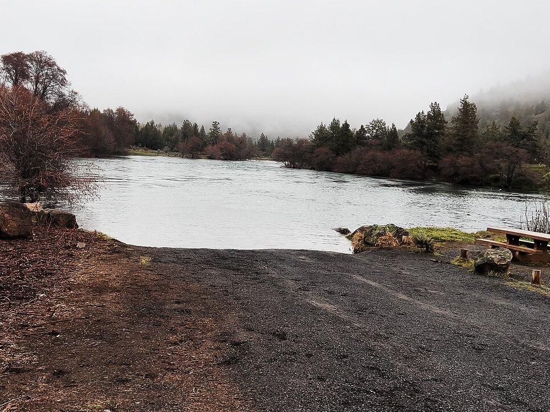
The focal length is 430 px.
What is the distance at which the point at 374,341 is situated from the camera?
17.2ft

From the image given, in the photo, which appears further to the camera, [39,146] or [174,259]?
[39,146]

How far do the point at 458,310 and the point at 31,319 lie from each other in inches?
244

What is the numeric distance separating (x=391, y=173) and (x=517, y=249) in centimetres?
6224

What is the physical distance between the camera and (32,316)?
487cm

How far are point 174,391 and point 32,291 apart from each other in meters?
3.30

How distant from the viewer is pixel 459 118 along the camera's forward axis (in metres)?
72.4

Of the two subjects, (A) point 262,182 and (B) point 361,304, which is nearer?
(B) point 361,304

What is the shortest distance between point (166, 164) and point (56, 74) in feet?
71.3

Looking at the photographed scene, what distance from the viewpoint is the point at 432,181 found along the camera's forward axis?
66.8 m

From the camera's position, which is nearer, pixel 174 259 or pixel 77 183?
pixel 174 259

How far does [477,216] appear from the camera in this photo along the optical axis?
89.5 ft

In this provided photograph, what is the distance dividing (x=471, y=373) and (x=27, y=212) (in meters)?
9.01

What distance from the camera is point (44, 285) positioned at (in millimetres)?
6087

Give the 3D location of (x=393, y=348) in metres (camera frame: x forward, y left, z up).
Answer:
(5.06, -1.36, -1.65)

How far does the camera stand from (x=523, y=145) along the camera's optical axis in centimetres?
6923

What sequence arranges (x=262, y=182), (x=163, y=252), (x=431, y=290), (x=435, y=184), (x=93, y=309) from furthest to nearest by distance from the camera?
(x=435, y=184) > (x=262, y=182) > (x=163, y=252) > (x=431, y=290) > (x=93, y=309)

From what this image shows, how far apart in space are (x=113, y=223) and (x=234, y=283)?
34.0 ft

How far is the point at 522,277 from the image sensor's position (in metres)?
10.0

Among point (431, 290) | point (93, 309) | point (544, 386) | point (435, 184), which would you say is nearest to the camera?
point (544, 386)

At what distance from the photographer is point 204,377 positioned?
12.9 ft

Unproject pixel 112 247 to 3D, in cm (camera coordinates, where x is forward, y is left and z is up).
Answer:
(975, 382, -97)

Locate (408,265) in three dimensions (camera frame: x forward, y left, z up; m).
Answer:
(11.32, -3.45, -1.55)
